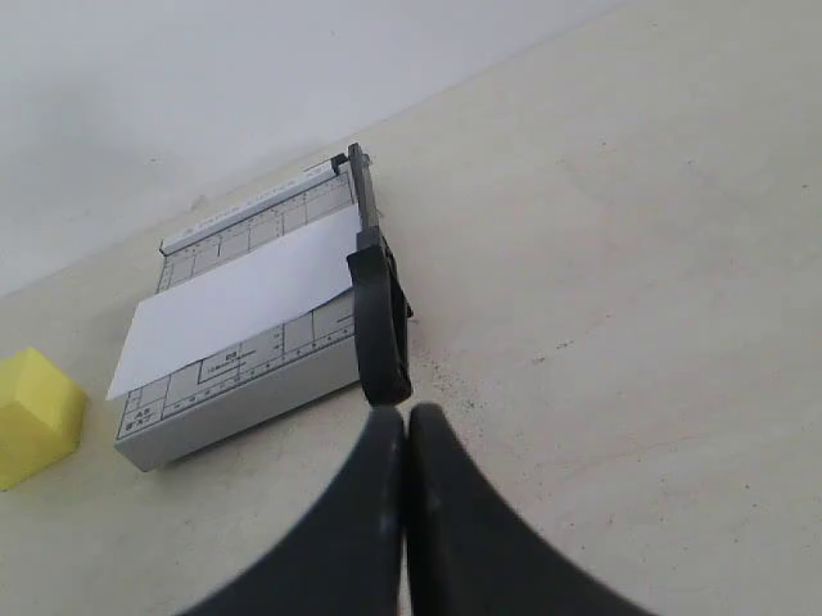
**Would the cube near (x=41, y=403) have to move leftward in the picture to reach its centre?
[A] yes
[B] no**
[B]

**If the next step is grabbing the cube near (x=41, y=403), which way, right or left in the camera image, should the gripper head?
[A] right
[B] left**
[B]

